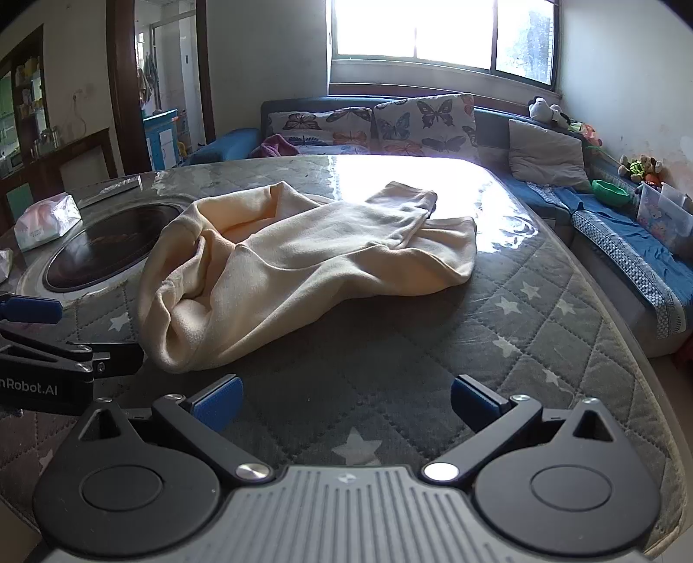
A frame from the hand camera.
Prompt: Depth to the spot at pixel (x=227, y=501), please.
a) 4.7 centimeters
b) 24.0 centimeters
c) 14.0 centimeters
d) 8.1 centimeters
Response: a) 4.7 centimeters

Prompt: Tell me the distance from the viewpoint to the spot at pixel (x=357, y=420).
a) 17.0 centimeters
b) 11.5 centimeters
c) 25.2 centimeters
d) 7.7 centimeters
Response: a) 17.0 centimeters

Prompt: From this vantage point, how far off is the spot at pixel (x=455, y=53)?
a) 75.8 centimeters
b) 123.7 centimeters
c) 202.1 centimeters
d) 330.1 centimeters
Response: c) 202.1 centimeters

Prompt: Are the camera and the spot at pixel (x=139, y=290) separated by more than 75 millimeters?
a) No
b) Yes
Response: b) Yes

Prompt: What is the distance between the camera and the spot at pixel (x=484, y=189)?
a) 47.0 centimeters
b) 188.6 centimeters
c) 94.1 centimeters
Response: a) 47.0 centimeters

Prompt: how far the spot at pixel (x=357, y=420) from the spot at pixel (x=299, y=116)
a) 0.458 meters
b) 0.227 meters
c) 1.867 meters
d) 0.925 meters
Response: c) 1.867 meters

